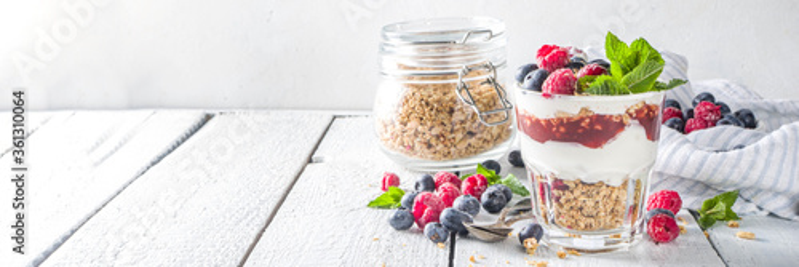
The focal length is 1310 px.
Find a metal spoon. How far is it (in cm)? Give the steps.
Pixel: (502, 223)
Endpoints: (475, 235), (531, 207)
Apparent size = sqrt((531 - 475)**2 + (235 - 207)**2) = 63 px
Physical size ~ 3.8 cm
Depth = focal length * physical size / apparent size = 1310 * 3.8 / 63 = 79.0 cm
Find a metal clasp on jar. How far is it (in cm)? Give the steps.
Pixel: (486, 82)
Endpoints: (464, 66), (505, 120)
Apparent size = sqrt((505 - 464)**2 + (120 - 66)**2) = 68 px
Physical size ~ 4.8 cm
Depth = focal length * physical size / apparent size = 1310 * 4.8 / 68 = 92.5 cm
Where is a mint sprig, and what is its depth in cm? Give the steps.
Pixel: (628, 69)
Endpoints: (579, 80), (665, 64)
Apparent size = sqrt((665 - 579)**2 + (80 - 64)**2) = 87 px
Physical size ~ 5.0 cm
Depth = focal length * physical size / apparent size = 1310 * 5.0 / 87 = 75.3 cm
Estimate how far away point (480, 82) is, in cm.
94.4
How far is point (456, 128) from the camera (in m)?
0.930
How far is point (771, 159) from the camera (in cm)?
85.5
